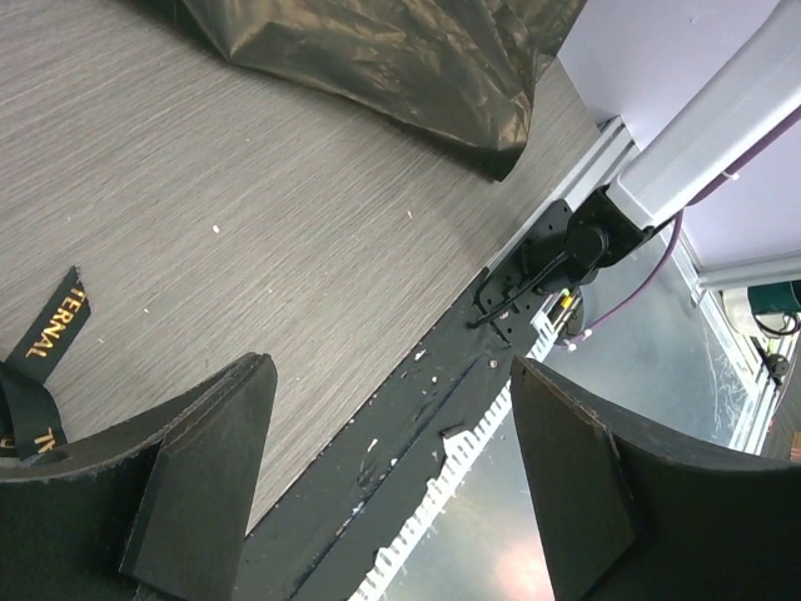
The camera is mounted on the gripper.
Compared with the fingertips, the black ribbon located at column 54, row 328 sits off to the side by 0.22 metres left.
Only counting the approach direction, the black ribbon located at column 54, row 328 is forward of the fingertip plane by 0.11 metres.
